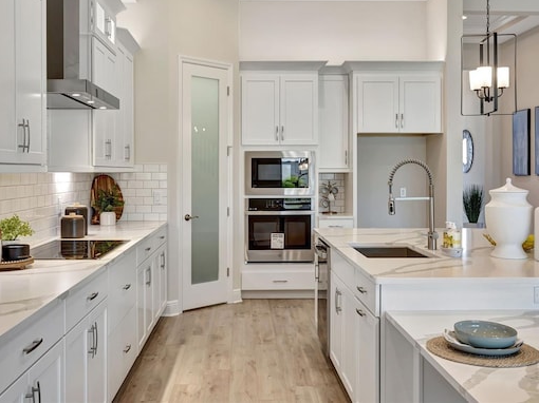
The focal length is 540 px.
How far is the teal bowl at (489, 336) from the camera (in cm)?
168.9
